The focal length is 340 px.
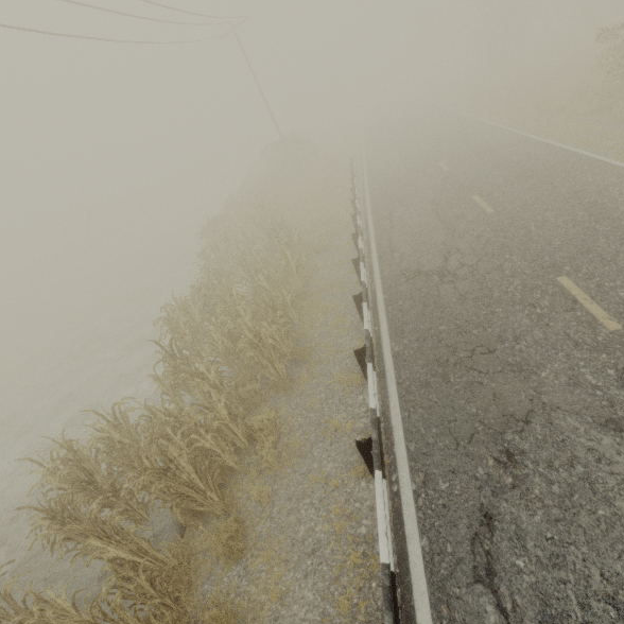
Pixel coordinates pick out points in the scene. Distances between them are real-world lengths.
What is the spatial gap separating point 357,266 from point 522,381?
5506mm

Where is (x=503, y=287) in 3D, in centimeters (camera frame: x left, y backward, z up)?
(-410, -739, 54)

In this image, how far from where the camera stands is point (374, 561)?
14.4 feet

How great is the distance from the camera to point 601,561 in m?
3.47

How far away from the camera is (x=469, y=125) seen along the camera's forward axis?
67.0ft

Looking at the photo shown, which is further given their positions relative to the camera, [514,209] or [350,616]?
[514,209]

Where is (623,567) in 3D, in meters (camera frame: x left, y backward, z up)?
(-3.04, -3.38, -2.49)

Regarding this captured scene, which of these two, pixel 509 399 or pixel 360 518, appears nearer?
pixel 360 518

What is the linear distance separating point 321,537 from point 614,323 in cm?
572

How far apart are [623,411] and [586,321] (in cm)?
186

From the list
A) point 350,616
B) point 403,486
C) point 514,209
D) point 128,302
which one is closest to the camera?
point 350,616

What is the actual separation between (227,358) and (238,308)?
149 centimetres

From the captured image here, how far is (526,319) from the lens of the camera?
252 inches

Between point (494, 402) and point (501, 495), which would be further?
point (494, 402)

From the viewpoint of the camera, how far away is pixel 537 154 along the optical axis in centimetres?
1279

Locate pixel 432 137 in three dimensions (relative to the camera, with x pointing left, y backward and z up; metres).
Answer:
(-7.50, -21.45, 10.92)

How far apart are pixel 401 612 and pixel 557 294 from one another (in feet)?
19.4

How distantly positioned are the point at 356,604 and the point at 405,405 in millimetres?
2886

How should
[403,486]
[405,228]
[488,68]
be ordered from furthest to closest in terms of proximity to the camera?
[488,68] → [405,228] → [403,486]

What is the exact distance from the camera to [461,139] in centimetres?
1847
